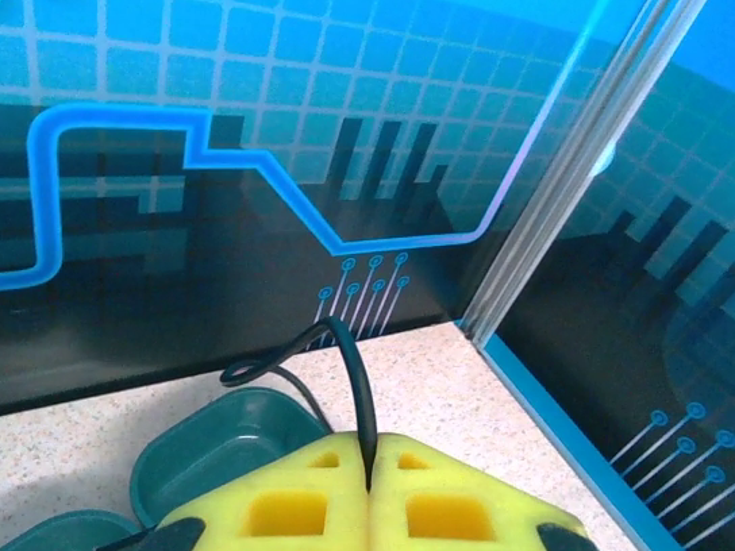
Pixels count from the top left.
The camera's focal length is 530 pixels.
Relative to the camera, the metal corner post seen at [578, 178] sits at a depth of 628 mm.
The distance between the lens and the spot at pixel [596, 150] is 605 mm.
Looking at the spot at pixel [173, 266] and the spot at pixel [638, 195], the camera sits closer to the spot at pixel [173, 266].
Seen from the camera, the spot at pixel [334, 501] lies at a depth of 68 mm.
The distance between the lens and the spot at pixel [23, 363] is 444 mm.
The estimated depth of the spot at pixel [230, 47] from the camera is 362 mm.
